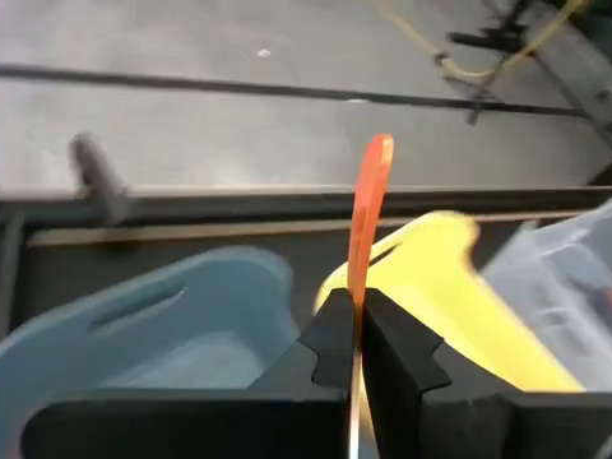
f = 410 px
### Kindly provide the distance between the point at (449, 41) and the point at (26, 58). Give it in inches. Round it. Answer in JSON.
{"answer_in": 89}

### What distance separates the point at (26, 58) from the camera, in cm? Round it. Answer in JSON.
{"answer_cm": 146}

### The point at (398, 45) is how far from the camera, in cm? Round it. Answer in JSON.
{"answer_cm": 234}

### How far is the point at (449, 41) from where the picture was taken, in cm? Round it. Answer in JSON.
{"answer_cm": 257}

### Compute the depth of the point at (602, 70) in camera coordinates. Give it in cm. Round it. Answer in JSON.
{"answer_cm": 306}

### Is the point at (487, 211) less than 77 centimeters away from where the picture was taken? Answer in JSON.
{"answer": true}

